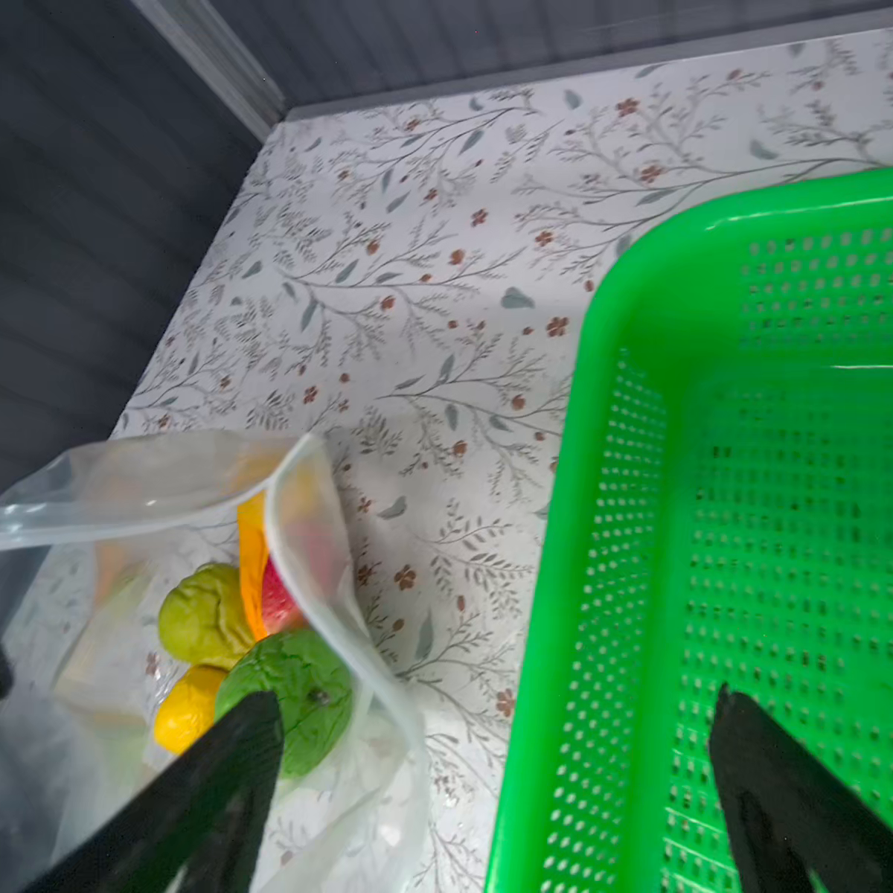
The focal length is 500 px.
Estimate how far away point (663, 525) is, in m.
0.281
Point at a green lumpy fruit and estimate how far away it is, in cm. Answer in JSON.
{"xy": [292, 667], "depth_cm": 27.0}
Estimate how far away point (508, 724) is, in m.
0.289
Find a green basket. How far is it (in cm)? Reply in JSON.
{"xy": [823, 333], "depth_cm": 26.4}
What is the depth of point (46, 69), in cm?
52.2
